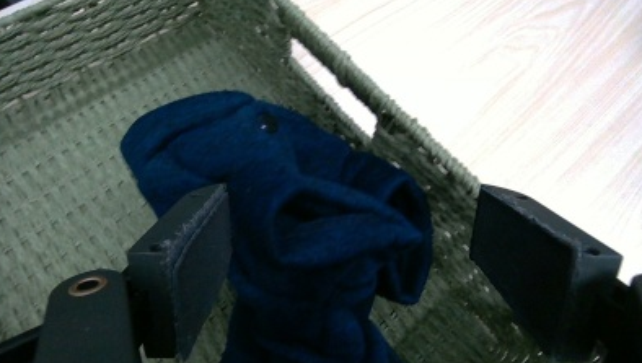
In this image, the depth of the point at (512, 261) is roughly 3.3 inches.
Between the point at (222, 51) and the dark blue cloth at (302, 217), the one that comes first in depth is the dark blue cloth at (302, 217).
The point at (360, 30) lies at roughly 13.6 inches from the camera.
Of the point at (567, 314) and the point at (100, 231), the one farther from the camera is the point at (100, 231).
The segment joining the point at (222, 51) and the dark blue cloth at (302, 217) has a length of 9.1 inches.
